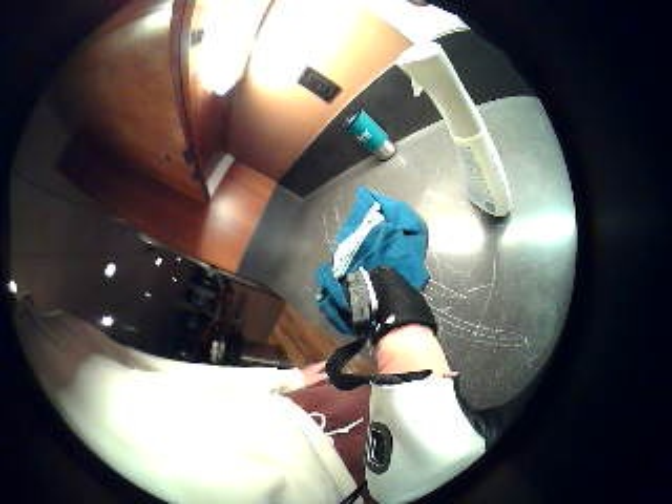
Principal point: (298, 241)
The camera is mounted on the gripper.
<question>Can you tell how far the spot at 397,190 is from the camera?</question>
<answer>38.3 centimeters.</answer>
<question>Find the distance between the spot at 423,278 and the spot at 250,211.</question>
<answer>87.6 centimeters.</answer>
<question>what's the real distance the spot at 271,177 to the spot at 305,124</question>
<answer>46.8 centimeters.</answer>
<question>Please determine whether the spot at 305,124 is closer to the camera than the spot at 423,278. True or false?</question>
<answer>False.</answer>
<question>Distance from camera: which is greater, the spot at 320,110 or the spot at 271,177?</question>
<answer>The spot at 271,177.</answer>
<question>Depth to the spot at 265,103, please.</question>
<answer>47.9 centimeters.</answer>
<question>Depth of the spot at 250,211 from the viewer?</question>
<answer>91.9 centimeters.</answer>
